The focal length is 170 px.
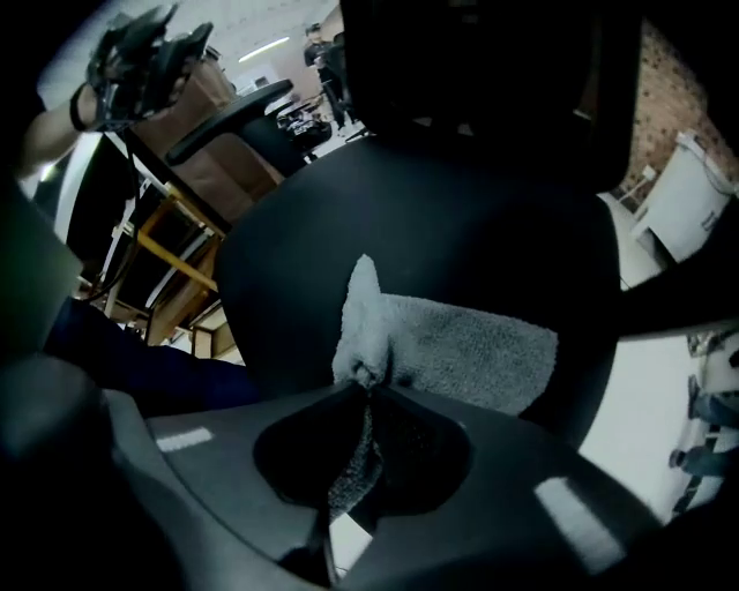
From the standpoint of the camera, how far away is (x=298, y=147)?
2.746ft

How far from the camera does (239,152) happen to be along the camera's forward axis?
1.290 feet

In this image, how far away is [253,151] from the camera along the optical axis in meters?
0.418
